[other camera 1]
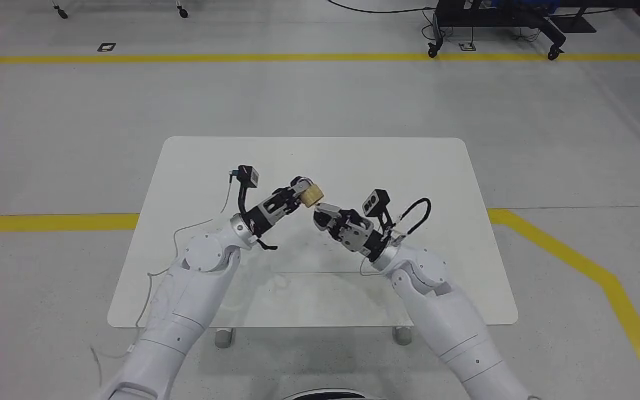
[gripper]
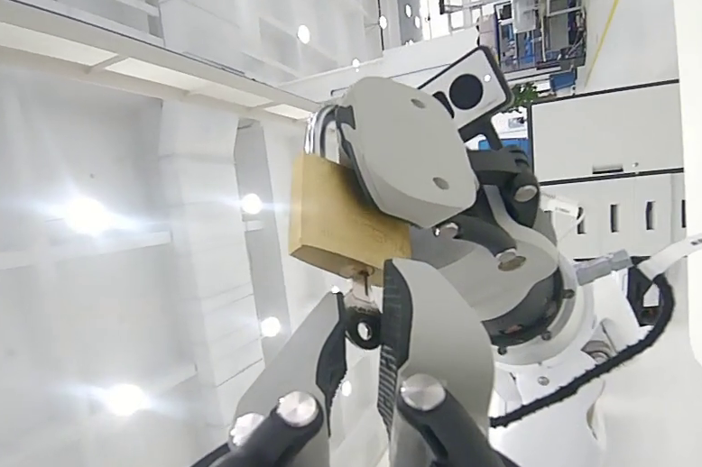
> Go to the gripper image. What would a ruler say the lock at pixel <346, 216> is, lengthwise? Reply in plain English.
I make the lock at pixel <346, 216> about 0.047 metres.
